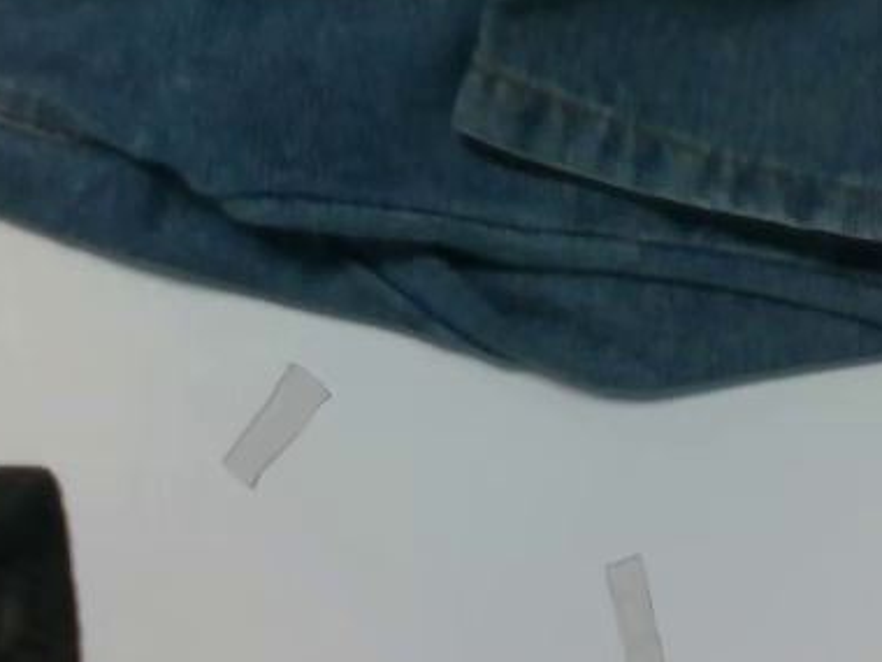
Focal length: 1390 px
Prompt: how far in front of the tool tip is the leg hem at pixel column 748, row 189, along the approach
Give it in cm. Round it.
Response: 20 centimeters

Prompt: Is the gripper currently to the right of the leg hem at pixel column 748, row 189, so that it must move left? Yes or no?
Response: no

